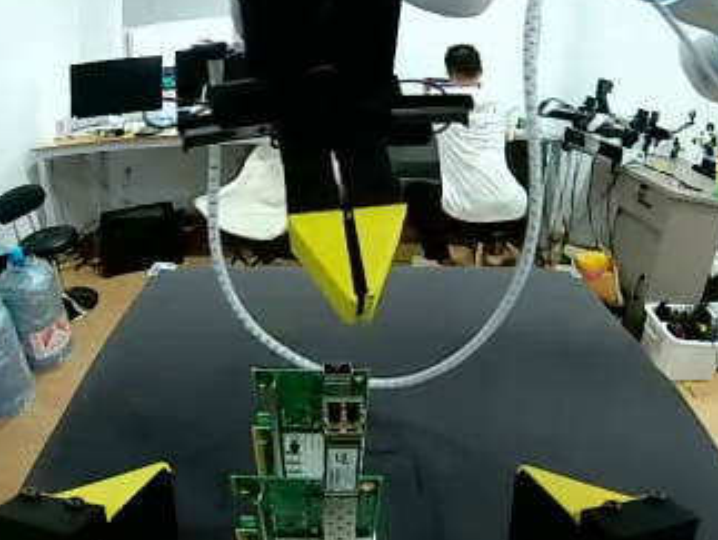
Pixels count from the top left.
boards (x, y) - (316, 525)
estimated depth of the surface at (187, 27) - 9 feet
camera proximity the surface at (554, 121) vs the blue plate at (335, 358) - not in frame
